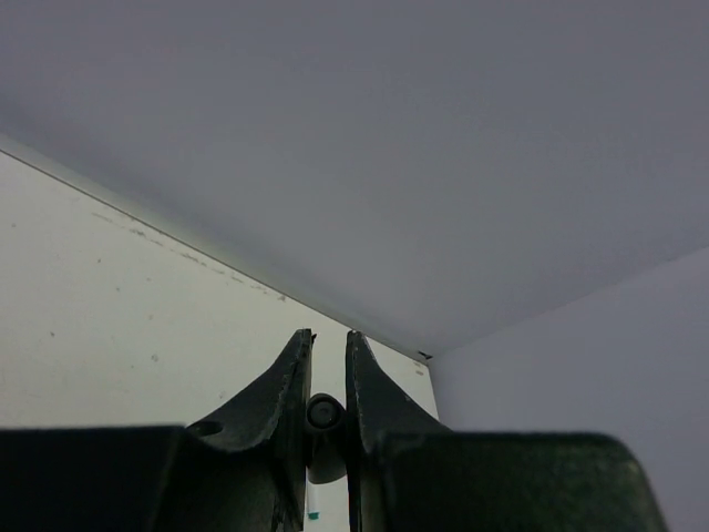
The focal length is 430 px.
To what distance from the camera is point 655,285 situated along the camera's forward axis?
816 millimetres

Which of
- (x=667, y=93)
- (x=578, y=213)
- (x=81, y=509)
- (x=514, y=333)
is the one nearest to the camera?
(x=81, y=509)

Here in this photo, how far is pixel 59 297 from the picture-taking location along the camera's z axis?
1.312 feet

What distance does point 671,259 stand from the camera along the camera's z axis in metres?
0.803

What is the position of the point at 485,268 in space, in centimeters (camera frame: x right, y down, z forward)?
(21.6, -0.1, 75.0)

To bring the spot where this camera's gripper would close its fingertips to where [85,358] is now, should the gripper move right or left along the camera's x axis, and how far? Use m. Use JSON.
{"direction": "left", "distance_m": 0.246}

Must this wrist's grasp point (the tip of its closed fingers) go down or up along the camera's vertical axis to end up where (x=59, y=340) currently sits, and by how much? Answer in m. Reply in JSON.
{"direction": "down", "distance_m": 0.040}

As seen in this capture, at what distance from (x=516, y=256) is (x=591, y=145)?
0.230 metres

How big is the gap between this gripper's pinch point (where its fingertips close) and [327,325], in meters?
0.591

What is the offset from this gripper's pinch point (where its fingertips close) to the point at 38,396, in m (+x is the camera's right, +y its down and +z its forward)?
(-0.258, 0.080, 0.203)

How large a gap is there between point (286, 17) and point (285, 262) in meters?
0.359

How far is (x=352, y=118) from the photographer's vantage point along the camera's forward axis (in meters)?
0.478

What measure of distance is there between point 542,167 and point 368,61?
28.3cm

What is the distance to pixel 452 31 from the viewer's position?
0.413 meters

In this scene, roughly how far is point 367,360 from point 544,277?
30.00 inches

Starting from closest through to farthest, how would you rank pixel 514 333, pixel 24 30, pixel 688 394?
1. pixel 24 30
2. pixel 688 394
3. pixel 514 333

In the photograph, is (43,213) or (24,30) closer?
(24,30)

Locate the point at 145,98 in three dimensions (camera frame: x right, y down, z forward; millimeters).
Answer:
(-217, -172, 430)

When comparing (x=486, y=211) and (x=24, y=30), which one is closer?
(x=24, y=30)

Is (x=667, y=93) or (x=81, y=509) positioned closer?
(x=81, y=509)

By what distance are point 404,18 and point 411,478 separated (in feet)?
1.457

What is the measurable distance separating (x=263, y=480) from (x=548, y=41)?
49.4 centimetres

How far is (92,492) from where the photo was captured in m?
0.031

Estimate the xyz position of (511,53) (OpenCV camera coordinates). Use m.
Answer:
(0.153, -0.220, 0.437)

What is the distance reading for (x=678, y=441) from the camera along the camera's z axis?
2.293 feet

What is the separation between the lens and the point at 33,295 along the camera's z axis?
0.383 m

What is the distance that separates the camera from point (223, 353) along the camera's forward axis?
1.730 feet
